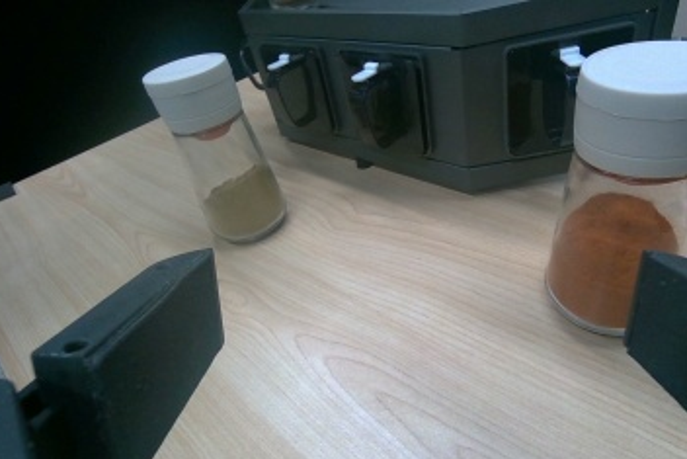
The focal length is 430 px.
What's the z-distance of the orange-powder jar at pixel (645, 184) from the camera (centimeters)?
Roughly 18.7 cm.
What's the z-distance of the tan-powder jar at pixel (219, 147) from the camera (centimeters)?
Roughly 32.1 cm.
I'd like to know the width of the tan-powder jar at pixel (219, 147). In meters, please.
It's about 0.055 m across.
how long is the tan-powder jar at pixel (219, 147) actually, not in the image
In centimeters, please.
Estimated 15.4 cm.
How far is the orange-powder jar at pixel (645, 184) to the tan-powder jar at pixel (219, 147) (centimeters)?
I'd say 27.8 cm.
